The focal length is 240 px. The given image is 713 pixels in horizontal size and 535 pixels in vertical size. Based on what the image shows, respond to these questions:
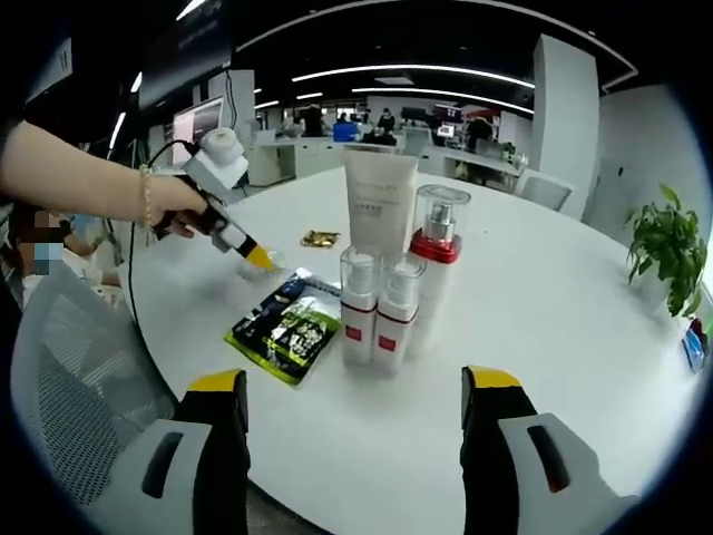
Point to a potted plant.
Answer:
[668, 245]

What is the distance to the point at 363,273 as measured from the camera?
0.166m

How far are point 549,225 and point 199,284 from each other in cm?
97.9

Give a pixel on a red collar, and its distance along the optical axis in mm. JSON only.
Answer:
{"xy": [436, 247], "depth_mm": 165}

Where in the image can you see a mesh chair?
[78, 401]

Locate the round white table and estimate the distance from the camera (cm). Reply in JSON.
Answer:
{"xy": [535, 334], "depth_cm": 24.0}

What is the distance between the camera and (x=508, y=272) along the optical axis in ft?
1.185

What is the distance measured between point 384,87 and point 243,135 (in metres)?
3.331

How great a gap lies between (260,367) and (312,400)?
0.223 ft

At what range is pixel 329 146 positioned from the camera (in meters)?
2.518

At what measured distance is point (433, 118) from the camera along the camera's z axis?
13.254 ft

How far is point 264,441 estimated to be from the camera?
152 mm

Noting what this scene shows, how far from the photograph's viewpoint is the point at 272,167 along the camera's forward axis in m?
3.415

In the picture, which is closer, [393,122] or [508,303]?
[508,303]

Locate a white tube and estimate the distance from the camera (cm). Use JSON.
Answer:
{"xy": [379, 201], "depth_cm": 18.2}

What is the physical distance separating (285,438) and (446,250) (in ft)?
0.663

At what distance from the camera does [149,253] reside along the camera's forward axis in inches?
16.65

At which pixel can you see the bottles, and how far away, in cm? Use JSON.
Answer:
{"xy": [358, 318], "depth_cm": 18.3}

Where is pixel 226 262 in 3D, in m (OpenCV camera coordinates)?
(-0.229, -0.012, 0.386)

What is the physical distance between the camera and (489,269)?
370mm

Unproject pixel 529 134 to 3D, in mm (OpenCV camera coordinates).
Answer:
(3700, -2818, 3282)

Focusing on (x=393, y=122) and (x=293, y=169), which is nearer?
(x=293, y=169)

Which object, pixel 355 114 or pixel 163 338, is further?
pixel 355 114
